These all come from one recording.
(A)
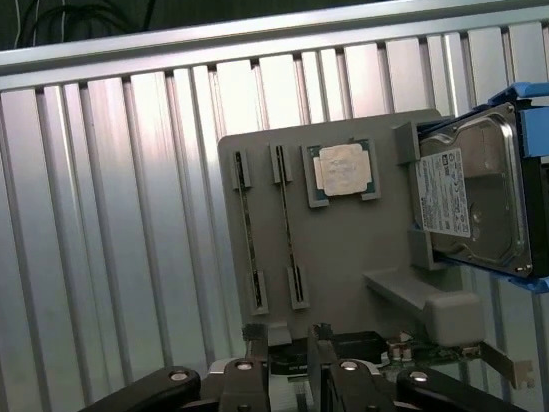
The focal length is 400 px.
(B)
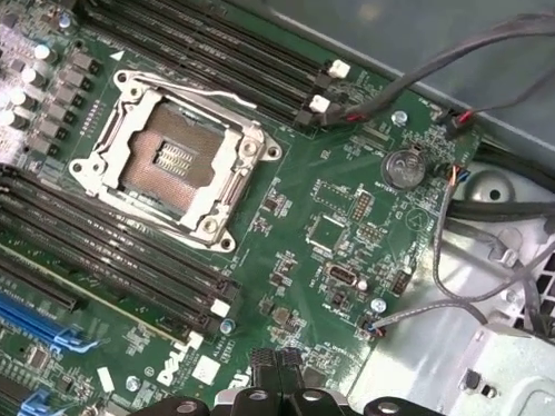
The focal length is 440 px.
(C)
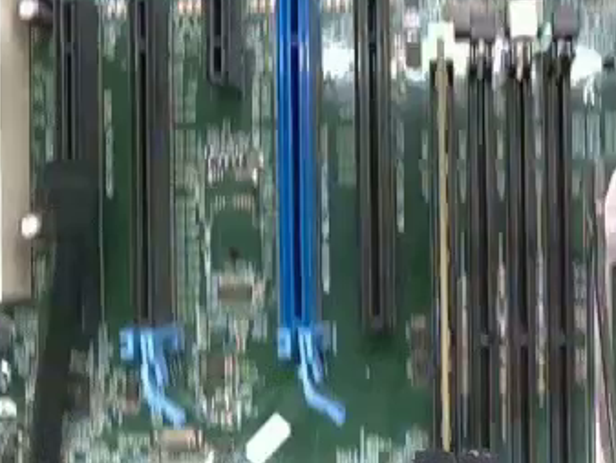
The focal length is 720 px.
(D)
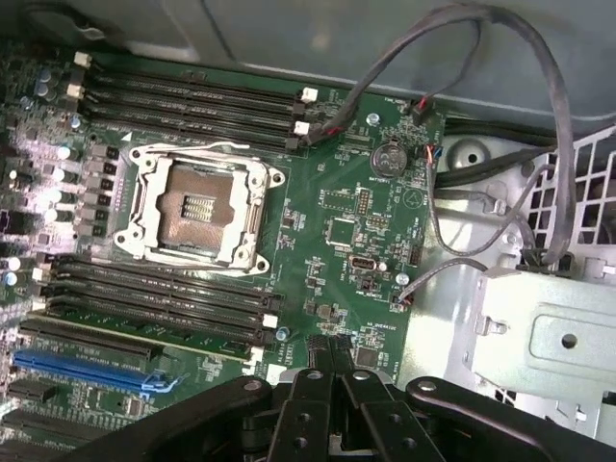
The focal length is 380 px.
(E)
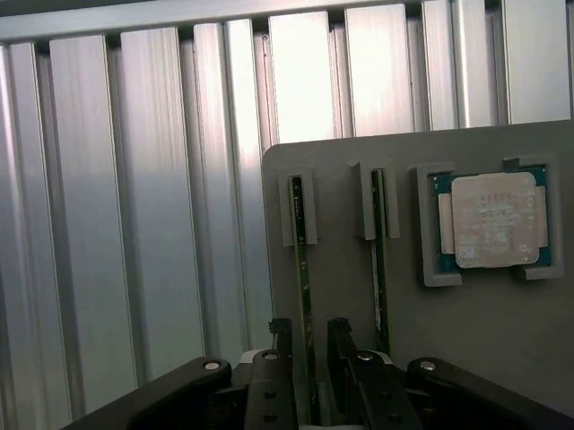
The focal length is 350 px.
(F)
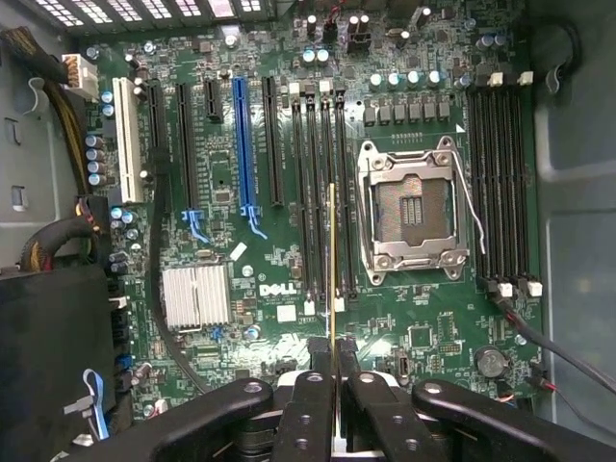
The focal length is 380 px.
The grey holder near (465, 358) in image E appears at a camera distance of 17.6 cm.
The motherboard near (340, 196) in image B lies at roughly 24.2 cm from the camera.
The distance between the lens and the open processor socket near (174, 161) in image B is 24.0 cm.
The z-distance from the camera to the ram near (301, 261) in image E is 16.8 cm.
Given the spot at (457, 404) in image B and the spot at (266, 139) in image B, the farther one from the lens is the spot at (266, 139) in image B.
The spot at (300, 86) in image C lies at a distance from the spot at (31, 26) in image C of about 7.8 cm.
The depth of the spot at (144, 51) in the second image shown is 24.2 cm.
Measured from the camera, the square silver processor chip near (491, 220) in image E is 16.1 cm away.
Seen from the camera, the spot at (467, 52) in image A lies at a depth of 38.3 cm.
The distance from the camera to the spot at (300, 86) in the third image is 19.4 cm.
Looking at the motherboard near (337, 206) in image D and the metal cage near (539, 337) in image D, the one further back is the motherboard.
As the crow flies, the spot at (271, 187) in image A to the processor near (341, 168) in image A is 6.4 cm.
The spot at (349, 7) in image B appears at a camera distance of 20.6 cm.
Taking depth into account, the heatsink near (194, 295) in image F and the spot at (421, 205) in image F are 17.4 cm apart.
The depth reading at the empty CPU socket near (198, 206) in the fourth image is 24.3 cm.
